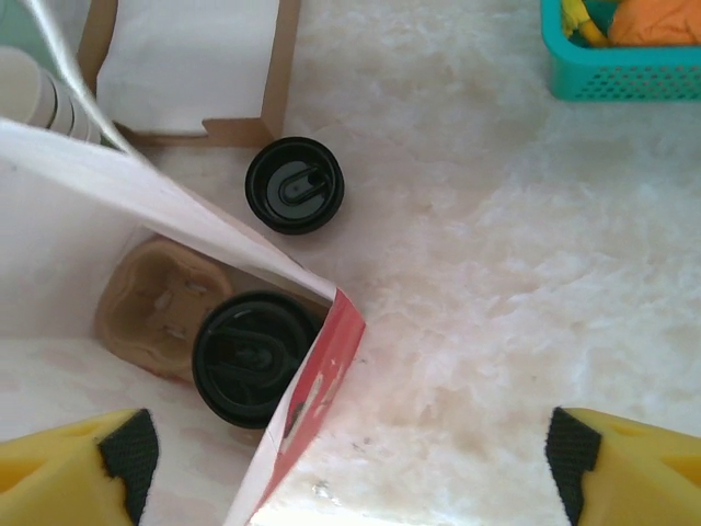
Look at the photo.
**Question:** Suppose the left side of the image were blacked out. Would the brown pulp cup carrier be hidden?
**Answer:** yes

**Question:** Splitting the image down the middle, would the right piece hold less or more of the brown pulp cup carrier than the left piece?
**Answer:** less

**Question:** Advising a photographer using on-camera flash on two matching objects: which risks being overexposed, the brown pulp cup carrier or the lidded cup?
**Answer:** the lidded cup

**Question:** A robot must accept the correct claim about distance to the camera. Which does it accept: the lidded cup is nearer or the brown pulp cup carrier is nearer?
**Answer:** the lidded cup is nearer

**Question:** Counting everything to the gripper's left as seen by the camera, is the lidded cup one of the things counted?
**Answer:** yes

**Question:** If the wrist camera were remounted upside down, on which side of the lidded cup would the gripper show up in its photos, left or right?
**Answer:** left

